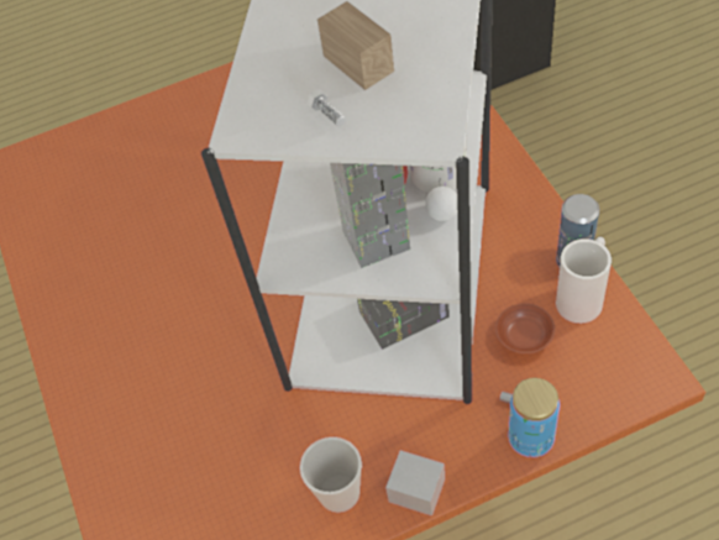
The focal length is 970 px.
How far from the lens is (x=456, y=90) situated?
3.342 ft

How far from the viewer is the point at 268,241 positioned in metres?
1.248

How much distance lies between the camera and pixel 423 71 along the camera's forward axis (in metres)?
1.040

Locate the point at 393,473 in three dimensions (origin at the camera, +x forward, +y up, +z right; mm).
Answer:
(1268, -269, 45)

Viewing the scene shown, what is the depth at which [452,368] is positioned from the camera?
4.585 ft

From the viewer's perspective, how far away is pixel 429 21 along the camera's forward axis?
108.4 cm

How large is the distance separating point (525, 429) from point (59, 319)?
757 millimetres

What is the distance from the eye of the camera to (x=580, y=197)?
139.6 centimetres

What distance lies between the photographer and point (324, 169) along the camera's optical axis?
1.309 metres

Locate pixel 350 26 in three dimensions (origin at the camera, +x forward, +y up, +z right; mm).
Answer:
(1016, 253, -10)

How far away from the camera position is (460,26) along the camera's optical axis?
1075 mm

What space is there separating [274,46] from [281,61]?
2.6 cm

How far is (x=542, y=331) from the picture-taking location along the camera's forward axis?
55.95 inches

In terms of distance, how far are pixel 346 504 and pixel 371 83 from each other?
56.6 centimetres

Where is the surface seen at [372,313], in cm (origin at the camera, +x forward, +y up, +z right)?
(138.8, -6.2, 1.9)

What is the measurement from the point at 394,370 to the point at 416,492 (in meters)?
0.214
